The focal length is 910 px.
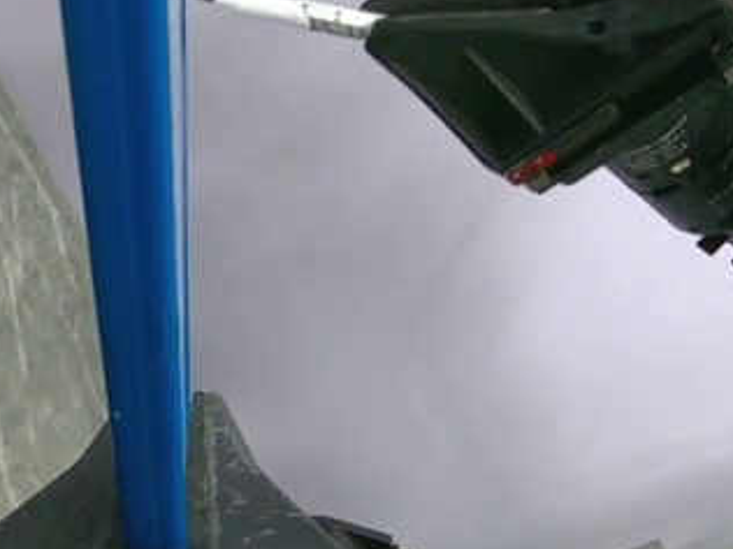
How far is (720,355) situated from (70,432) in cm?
51.5

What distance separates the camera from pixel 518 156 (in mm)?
368

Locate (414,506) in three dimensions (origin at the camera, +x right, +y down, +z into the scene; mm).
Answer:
(40, 203, 805)

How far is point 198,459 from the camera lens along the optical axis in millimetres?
106

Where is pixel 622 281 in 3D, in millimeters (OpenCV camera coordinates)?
(197, 6, 753)

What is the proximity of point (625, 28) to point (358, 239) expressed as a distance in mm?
418

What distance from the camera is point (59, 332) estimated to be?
1.911 ft

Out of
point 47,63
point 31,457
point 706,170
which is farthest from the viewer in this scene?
point 47,63

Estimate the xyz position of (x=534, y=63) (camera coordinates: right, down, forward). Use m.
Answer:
(0.060, -0.077, 0.347)

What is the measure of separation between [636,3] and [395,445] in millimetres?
515

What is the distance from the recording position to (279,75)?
0.702m

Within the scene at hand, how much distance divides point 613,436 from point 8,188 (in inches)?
20.66

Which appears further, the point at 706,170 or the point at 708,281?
the point at 708,281

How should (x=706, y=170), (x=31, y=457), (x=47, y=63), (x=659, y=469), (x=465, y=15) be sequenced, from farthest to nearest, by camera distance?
1. (x=659, y=469)
2. (x=47, y=63)
3. (x=31, y=457)
4. (x=706, y=170)
5. (x=465, y=15)

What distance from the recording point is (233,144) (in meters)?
0.715

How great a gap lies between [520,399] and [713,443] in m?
0.161

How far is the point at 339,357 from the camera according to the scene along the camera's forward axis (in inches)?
30.13

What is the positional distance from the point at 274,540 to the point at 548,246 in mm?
677

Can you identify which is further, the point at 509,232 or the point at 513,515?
the point at 513,515

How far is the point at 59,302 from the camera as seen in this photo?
1.976ft

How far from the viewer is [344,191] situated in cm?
72.7

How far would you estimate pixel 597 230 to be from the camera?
741 millimetres

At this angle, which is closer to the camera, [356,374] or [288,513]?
[288,513]
